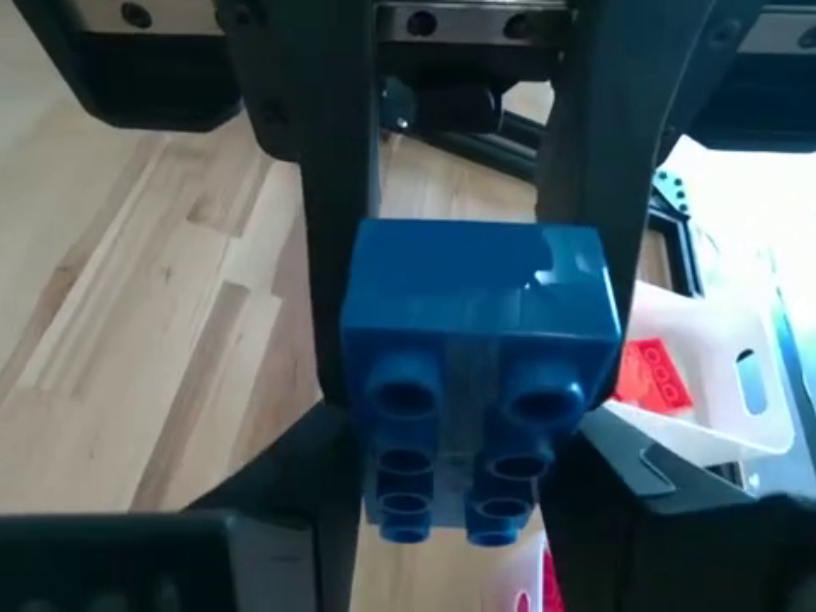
(1) Let's figure out how wide the blue block is. Report lengths in m. No need to be exact. Return JSON.
Solution: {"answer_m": 0.03}
